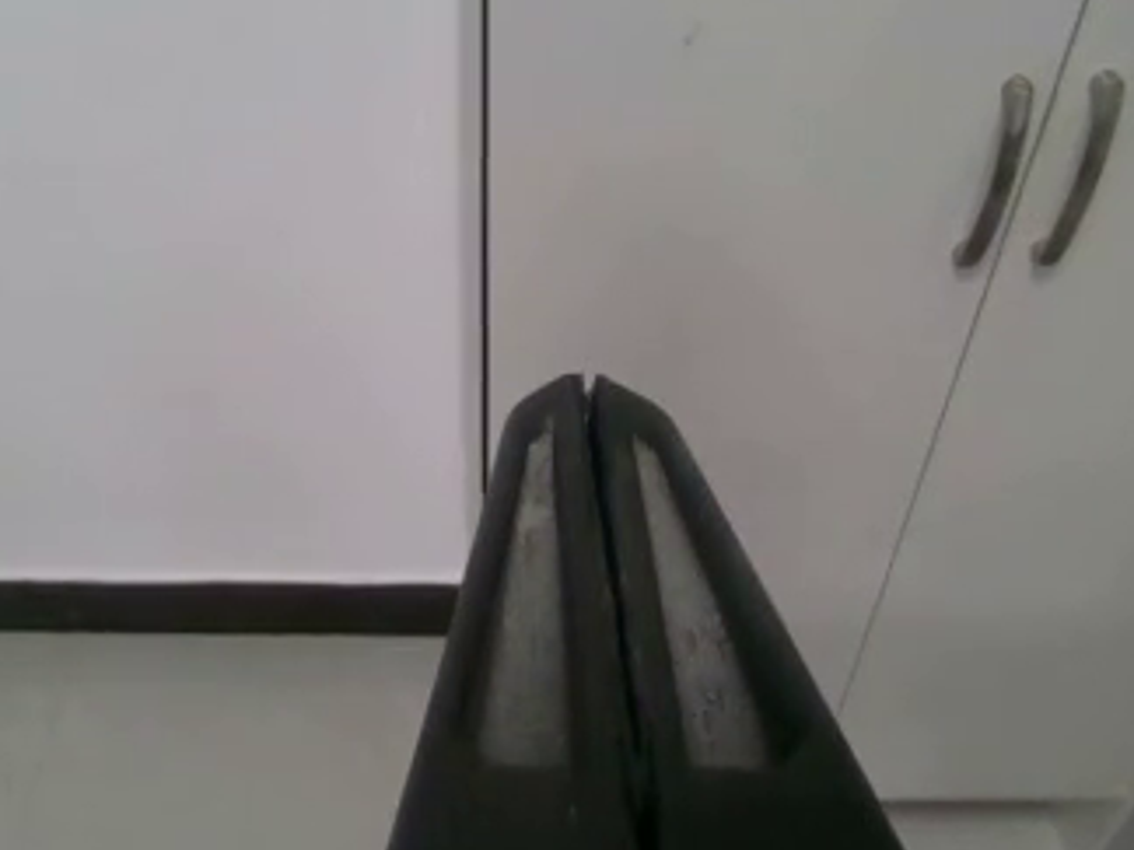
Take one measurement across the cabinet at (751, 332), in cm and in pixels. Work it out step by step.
True span ≈ 25.5 cm
Opposite edges: (488, 332), (967, 332)
Span in pixels = 967 - 488 = 479 px
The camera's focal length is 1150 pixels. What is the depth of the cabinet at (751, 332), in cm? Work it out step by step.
Distance = focal length × true span / span in pixels = 1150 × 25.5 / 479 = 61.2 cm
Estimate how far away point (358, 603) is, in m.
1.175
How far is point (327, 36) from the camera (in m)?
0.793
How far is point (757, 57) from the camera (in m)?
0.500
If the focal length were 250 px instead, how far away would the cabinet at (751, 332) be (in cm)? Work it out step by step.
Distance = focal length × true span / span in pixels = 250 × 25.5 / 479 = 13.3 cm
